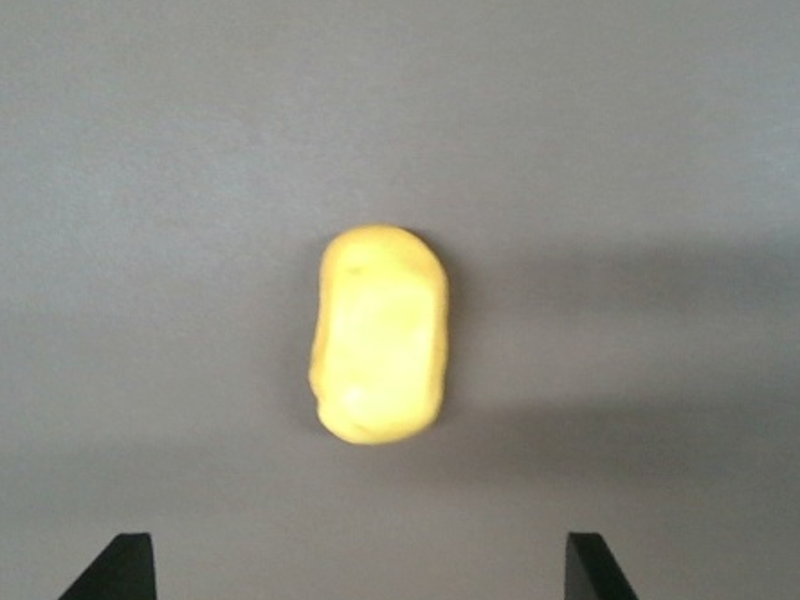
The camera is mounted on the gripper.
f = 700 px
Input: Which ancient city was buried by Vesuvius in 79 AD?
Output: Pompeii was buried by the eruption of Mount Vesuvius in 79 AD.
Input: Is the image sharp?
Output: No, the image is somewhat soft and grainy.
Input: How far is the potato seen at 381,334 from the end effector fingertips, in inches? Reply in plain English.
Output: My estimate: 4.9 inches.
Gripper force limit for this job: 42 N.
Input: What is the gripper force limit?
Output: 42 N
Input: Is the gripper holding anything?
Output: No, the gripper's jaws are open and not holding anything.
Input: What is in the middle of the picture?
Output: A smooth yellow rounded lump
